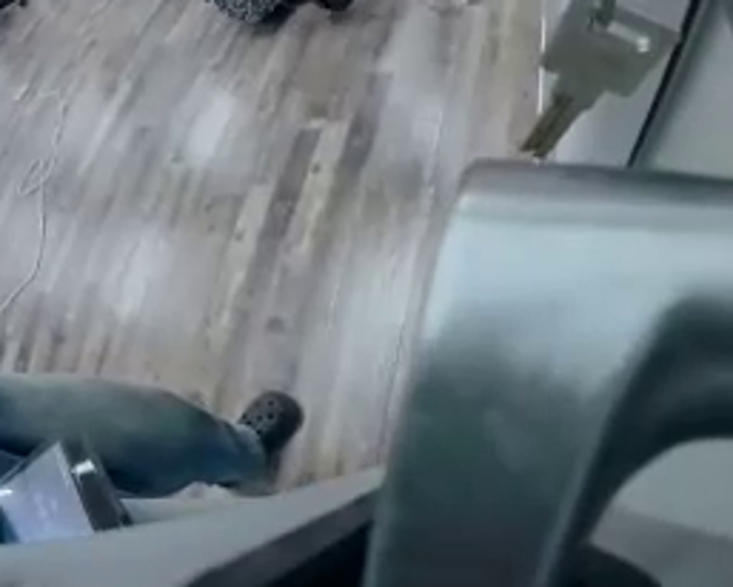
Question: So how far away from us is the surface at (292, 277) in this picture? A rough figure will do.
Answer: The surface at (292, 277) sits about 4 ft away.

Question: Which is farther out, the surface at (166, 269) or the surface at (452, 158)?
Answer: It would be the surface at (166, 269).

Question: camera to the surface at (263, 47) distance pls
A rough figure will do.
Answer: The depth is 5 ft.

